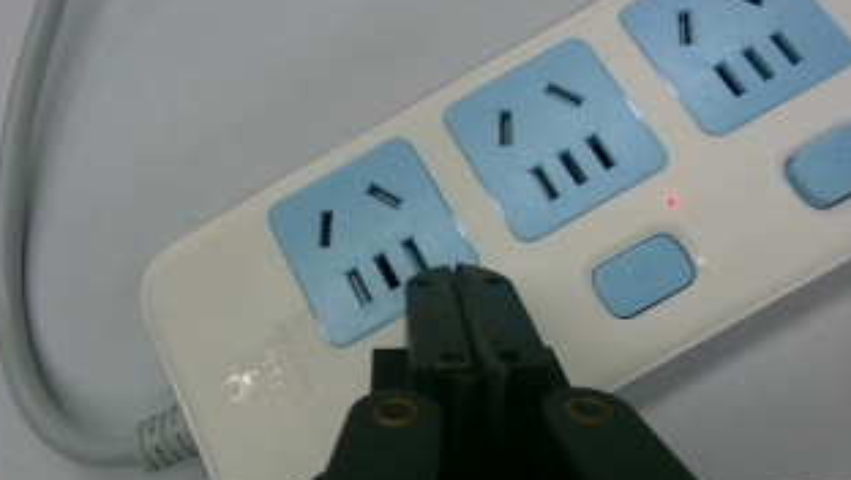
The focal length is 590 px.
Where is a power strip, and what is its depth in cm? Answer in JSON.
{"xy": [726, 129], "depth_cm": 11.5}
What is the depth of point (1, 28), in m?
0.19
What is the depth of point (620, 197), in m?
0.12
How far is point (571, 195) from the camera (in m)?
0.12
